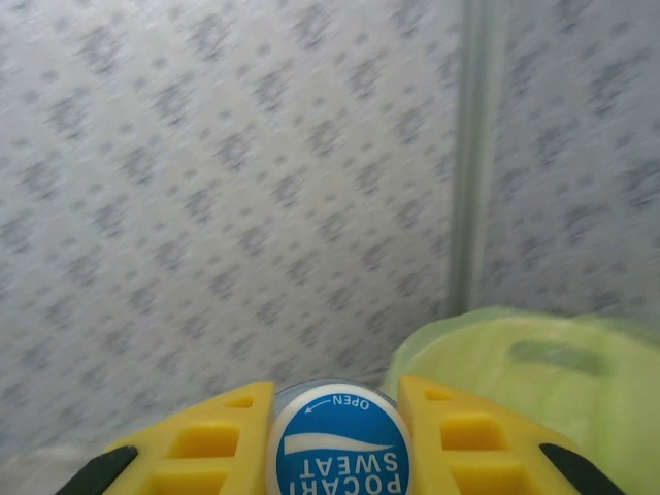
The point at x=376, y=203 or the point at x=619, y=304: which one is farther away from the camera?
the point at x=376, y=203
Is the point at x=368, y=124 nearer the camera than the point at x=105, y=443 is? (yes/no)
yes
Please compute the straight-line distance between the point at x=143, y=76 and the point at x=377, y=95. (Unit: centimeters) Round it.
28 centimetres
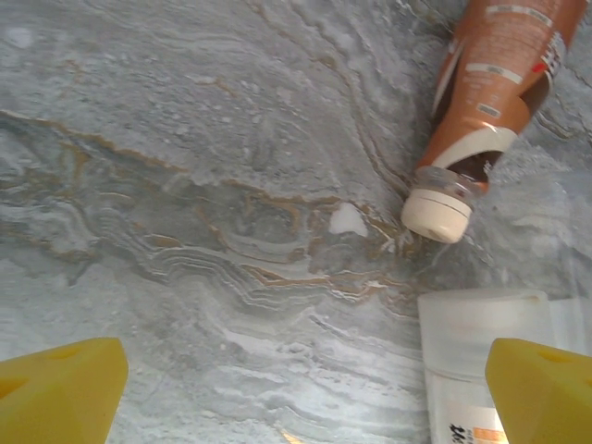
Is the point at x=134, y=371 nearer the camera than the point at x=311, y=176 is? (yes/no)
yes
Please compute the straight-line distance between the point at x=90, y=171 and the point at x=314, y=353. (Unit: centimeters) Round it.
14 centimetres
